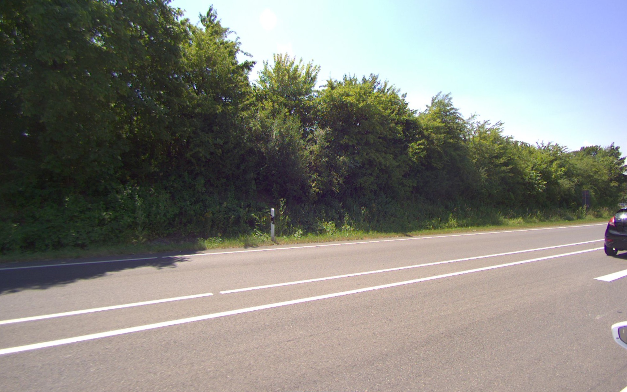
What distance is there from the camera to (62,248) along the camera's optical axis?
26.2 ft

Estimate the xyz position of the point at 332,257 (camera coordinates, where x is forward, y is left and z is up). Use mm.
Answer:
(7835, -415, -1393)

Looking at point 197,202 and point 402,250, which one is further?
point 197,202

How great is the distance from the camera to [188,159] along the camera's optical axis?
1352 cm

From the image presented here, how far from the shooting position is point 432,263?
737 cm

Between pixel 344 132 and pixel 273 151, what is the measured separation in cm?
515

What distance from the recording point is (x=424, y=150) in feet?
68.7

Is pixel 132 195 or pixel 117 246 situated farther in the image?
pixel 132 195

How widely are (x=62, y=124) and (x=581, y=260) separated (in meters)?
14.7

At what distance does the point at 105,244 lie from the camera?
9.11 metres

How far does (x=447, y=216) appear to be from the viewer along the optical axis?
19525 mm

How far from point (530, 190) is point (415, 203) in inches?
596

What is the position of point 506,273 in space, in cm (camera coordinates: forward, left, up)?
(646, -383, -146)

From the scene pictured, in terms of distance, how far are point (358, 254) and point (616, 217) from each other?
673 centimetres

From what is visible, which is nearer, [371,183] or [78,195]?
[78,195]

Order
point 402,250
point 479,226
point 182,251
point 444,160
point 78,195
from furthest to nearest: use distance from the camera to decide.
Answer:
point 444,160 → point 479,226 → point 78,195 → point 402,250 → point 182,251

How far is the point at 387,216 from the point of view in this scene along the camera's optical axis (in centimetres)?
1644

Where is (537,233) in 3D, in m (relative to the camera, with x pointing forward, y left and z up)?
(14.74, -10.14, -1.53)

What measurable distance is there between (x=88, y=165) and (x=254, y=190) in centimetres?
623

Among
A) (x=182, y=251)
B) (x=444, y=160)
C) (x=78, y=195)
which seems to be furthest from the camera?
(x=444, y=160)

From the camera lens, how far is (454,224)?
18.2 m

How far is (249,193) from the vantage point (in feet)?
47.9

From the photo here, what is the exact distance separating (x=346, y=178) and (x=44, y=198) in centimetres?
1281
